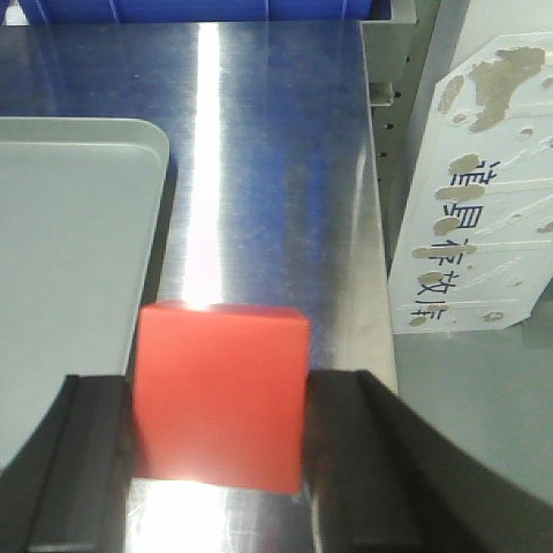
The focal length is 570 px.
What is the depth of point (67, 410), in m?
0.10
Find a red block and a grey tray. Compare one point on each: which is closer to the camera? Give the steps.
Red block: at (220, 377), depth: about 10.4 cm
Grey tray: at (0, 233), depth: about 36.6 cm
Compare the depths: 10.4 < 36.6
Answer: red block
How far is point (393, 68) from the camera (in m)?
0.54
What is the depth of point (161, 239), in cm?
35.8
